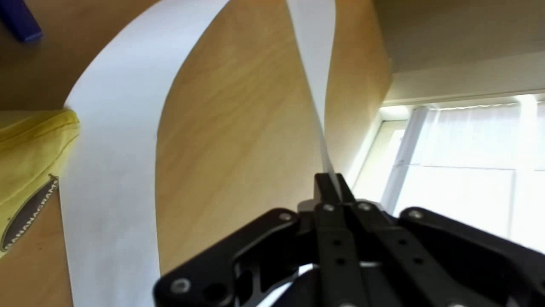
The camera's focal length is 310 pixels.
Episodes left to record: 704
Tell me the distance between the camera and the white paper strip at pixel (113, 162). Around 27.0 centimetres
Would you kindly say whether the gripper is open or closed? The gripper appears to be closed.
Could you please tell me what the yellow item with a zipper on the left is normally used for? It looks like a pouch, which is normally used for holding and carrying small items.
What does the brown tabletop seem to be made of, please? Wood or wood-look material
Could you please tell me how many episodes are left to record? There are 704 episodes left to record.
